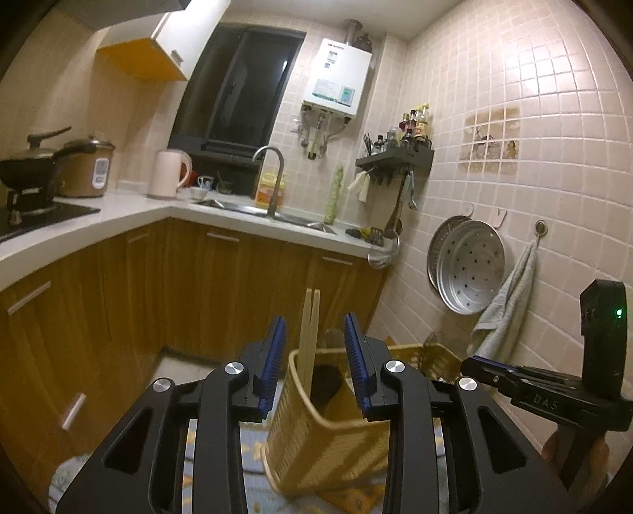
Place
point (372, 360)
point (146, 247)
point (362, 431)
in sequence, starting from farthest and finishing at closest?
point (146, 247) → point (362, 431) → point (372, 360)

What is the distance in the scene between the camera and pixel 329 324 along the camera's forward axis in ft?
3.804

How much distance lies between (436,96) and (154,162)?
1.360m

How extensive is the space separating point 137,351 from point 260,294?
1.988ft

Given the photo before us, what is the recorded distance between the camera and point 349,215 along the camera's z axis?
1429 millimetres

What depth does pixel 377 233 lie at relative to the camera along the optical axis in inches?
44.04

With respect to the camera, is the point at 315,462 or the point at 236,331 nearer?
the point at 315,462

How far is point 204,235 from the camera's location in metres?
0.930

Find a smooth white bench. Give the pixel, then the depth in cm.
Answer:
(118, 222), 50.9 cm

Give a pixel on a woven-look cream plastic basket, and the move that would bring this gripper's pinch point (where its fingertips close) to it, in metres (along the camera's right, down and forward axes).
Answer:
(317, 442), offset (0.001, 0.076, -0.011)

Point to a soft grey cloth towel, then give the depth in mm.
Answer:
(510, 304), 402 mm

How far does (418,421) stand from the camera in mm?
56

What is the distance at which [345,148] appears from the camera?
143.8cm

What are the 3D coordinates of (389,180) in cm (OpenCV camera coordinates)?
(38.0, -42.4, 117.9)

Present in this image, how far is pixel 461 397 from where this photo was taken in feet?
0.202

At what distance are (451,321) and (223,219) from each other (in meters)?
0.906

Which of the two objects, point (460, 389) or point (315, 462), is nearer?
point (460, 389)

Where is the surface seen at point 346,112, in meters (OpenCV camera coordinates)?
(0.177, -0.891, 1.254)

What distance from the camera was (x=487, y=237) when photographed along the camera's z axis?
562 millimetres

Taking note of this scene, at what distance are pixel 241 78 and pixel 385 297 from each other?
164.0cm
